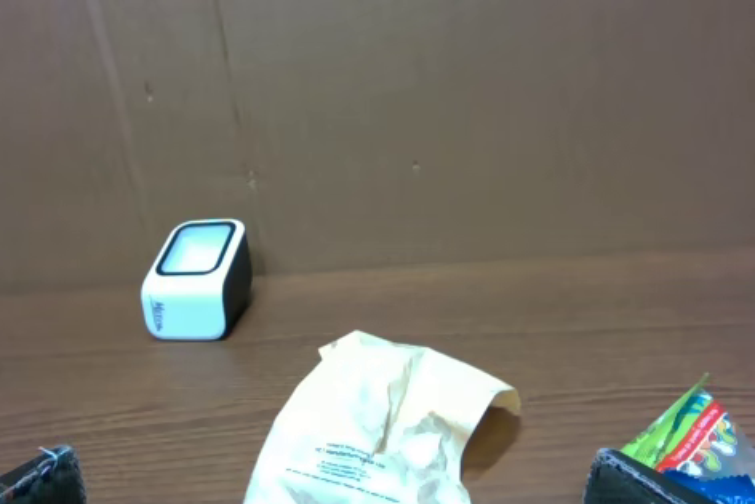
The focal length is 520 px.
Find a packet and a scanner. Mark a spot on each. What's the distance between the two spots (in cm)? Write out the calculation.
Packet: pixel (375, 453), depth ≈ 29.1 cm
Scanner: pixel (195, 280), depth ≈ 50.7 cm
Offset across the image ≈ 18.5 cm
Depth offset = 50.7 − 29.1 = 21.6 cm
Distance = √(offset across the image² + depth offset²) = √(18.5² + 21.6²) = 28.4 cm
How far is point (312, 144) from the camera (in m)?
0.585
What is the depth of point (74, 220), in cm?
66.2
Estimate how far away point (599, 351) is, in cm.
42.3
